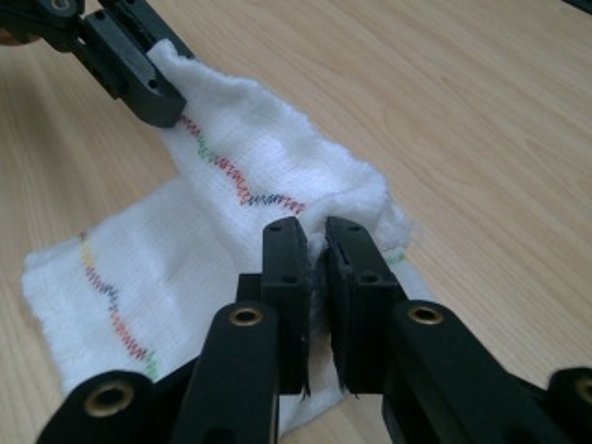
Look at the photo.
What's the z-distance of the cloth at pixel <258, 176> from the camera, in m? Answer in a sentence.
Looking through the camera, the cloth at pixel <258, 176> is about 0.114m away.
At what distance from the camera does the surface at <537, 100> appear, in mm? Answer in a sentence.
The surface at <537, 100> has a depth from the camera of 289mm.
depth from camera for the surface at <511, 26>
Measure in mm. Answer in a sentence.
The surface at <511, 26> sits 345mm from the camera.
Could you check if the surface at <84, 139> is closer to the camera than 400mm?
yes
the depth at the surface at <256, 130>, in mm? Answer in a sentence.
The surface at <256, 130> lies at roughly 120mm from the camera.
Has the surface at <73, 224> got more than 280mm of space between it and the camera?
no
